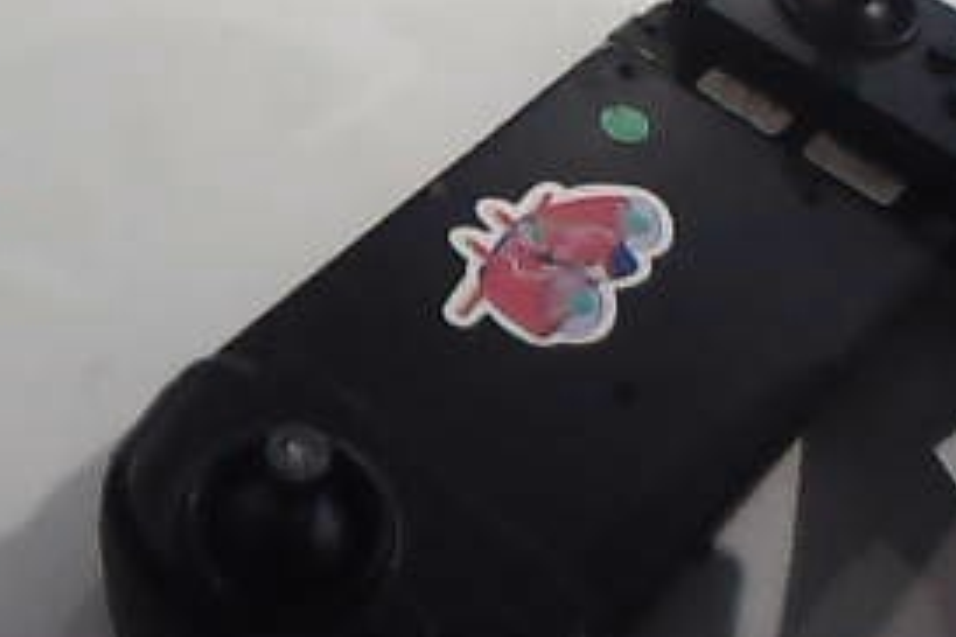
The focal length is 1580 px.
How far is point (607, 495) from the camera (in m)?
0.26
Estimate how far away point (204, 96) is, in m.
0.33
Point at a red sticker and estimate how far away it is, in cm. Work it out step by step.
Pixel: (555, 253)
Edges: (462, 260), (648, 268)
Size in the image = √((648 − 462)² + (268 − 260)²) = 186 px
True size ≈ 3.5 cm
Depth = focal length × true size ÷ size in the image = 1580 × 3.5 ÷ 186 = 29.7 cm
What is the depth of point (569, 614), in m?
0.23
